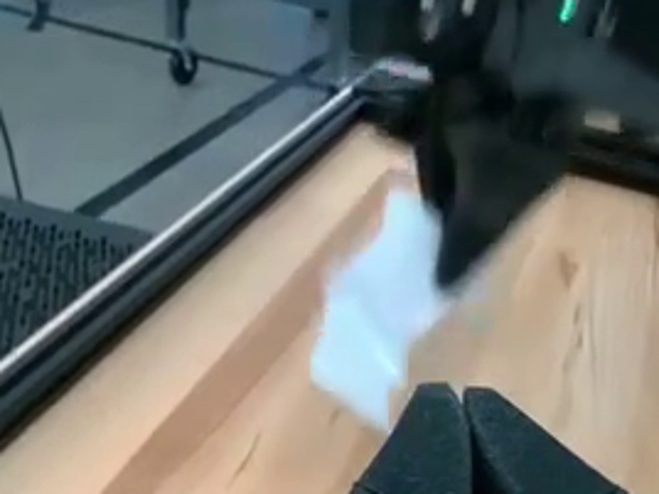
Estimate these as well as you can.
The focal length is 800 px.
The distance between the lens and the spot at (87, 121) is 9 ft.
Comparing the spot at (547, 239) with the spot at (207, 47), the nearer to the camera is the spot at (547, 239).
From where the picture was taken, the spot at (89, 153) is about 8 ft away.
